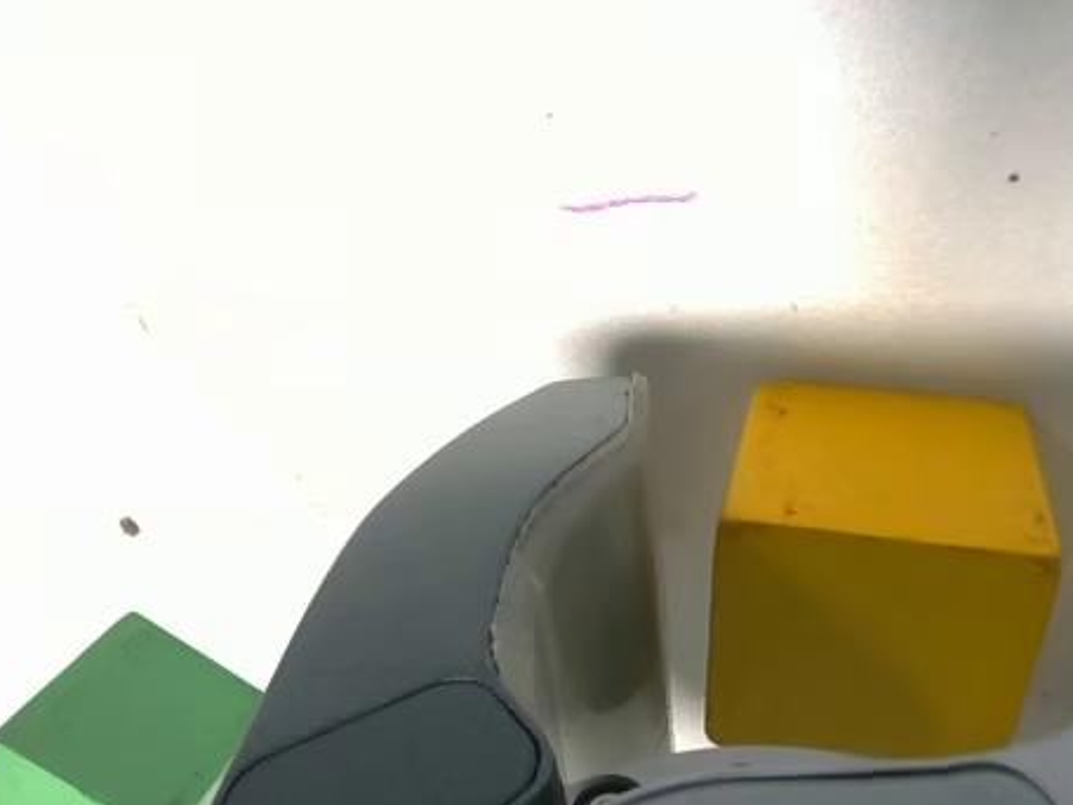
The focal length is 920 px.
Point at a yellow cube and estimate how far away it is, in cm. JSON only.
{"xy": [883, 566], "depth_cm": 11.0}
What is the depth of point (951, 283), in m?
0.13
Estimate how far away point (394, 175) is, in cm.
14.2
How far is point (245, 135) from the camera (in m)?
0.14
